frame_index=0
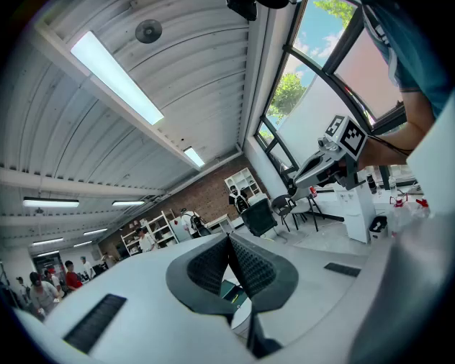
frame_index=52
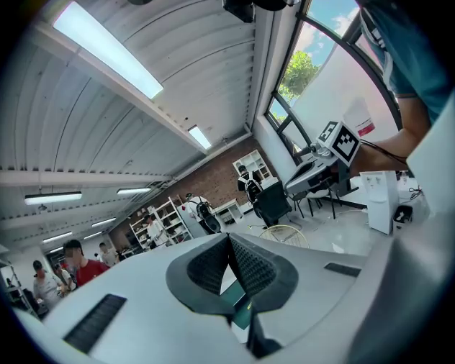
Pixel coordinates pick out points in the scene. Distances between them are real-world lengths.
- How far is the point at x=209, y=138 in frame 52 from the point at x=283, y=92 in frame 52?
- 8.7 ft
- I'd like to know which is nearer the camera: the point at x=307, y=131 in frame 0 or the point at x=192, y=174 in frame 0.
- the point at x=307, y=131 in frame 0
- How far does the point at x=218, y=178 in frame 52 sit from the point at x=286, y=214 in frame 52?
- 9.7 ft
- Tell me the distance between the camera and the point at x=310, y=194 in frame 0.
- 6.1 ft
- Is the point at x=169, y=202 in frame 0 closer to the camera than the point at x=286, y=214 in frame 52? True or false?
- false
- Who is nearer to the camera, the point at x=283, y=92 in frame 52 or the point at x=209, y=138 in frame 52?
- the point at x=283, y=92 in frame 52
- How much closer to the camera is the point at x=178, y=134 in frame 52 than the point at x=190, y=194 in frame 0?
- 8.6 ft
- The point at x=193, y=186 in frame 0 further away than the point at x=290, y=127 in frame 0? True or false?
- true
